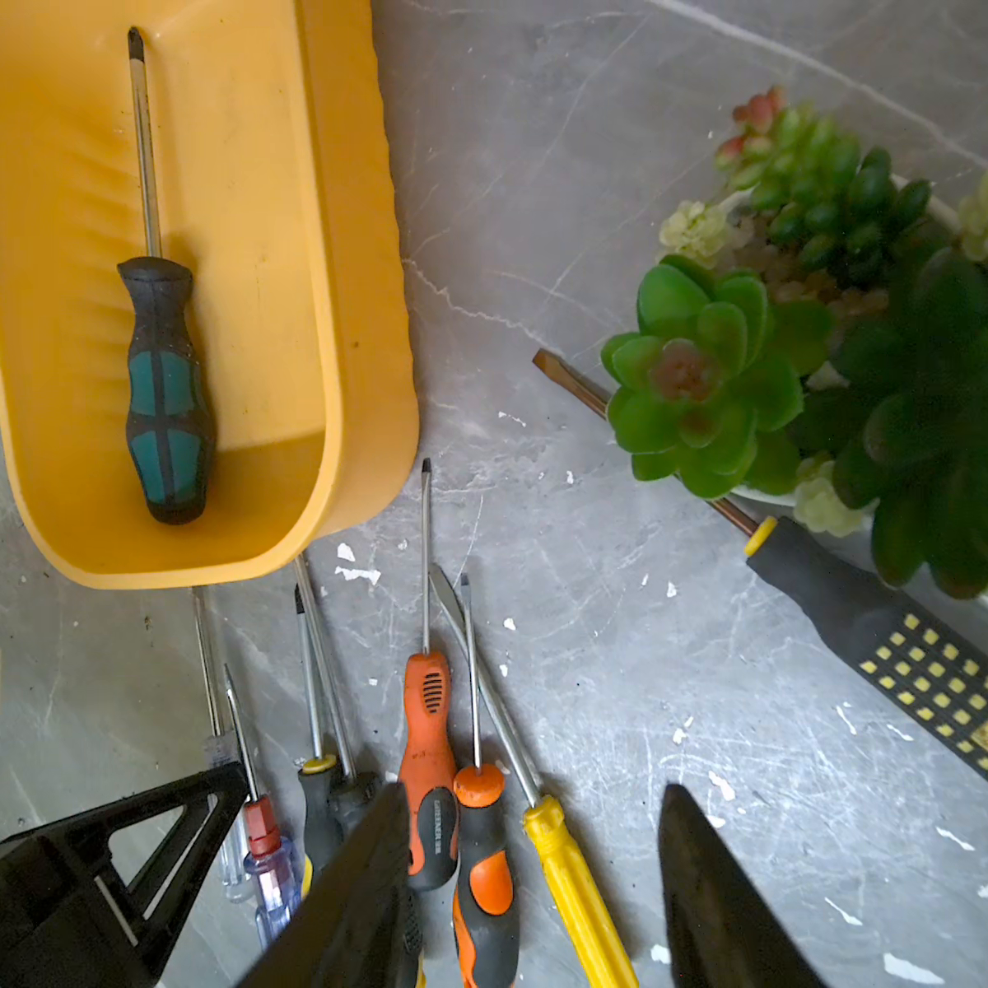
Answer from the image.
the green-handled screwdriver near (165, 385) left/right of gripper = left
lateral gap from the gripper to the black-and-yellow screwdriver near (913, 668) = right by 10.9 centimetres
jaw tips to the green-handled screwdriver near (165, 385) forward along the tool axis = 17.5 centimetres
